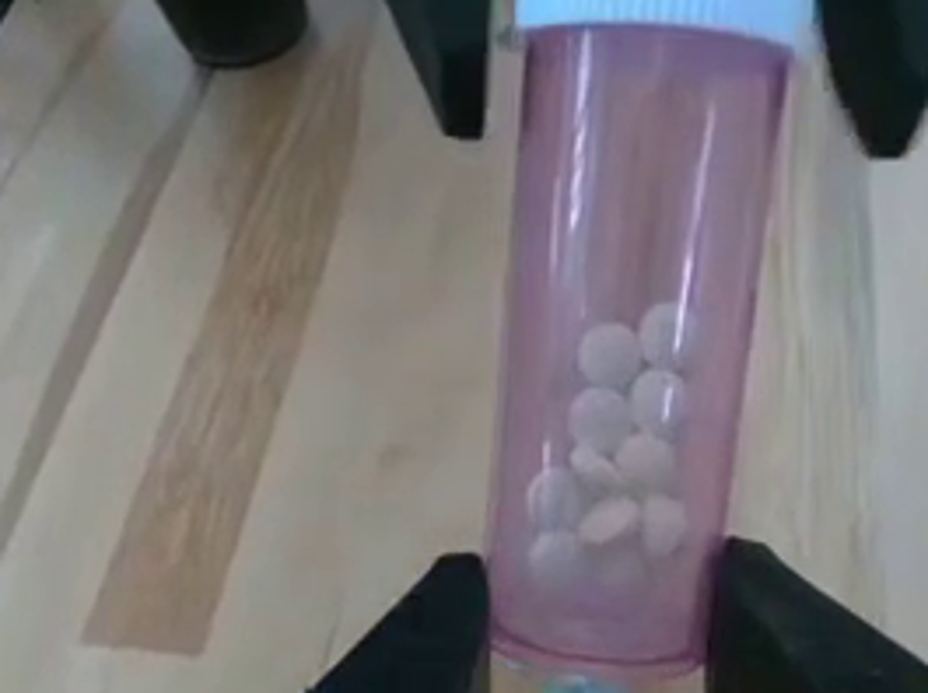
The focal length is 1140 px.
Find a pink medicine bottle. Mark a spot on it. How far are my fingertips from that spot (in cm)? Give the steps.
Where the fingertips would meet: at (583, 599), depth: about 10.9 cm
Pink medicine bottle: at (663, 29), depth: about 10.2 cm
Ahead = object depth - fingertip depth = 10.2 - 10.9 = -0.7 cm
Right of the fingertips: about 0.7 cm
Down from the fingertips: about -5.2 cm
Total distance = sqrt(ahead^2 + right^2 + down^2) = sqrt((-0.7)^2 + 0.7^2 + (-5.2)^2) = 5.3 cm
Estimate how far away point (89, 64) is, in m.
0.59
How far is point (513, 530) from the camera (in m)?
0.11
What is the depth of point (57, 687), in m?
0.38
